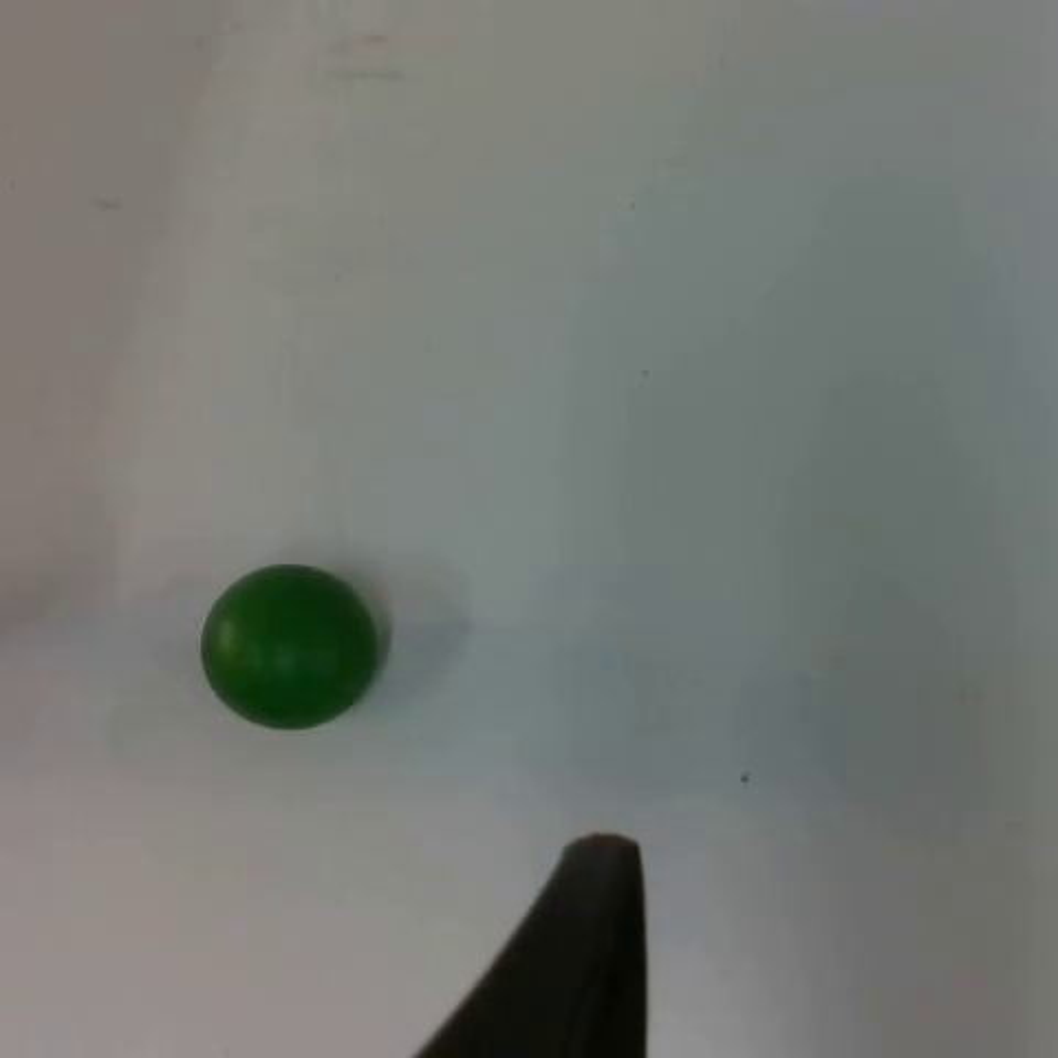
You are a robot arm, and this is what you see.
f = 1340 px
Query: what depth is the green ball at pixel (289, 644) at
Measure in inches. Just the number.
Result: 13.7
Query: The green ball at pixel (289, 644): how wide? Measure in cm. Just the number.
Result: 4.4
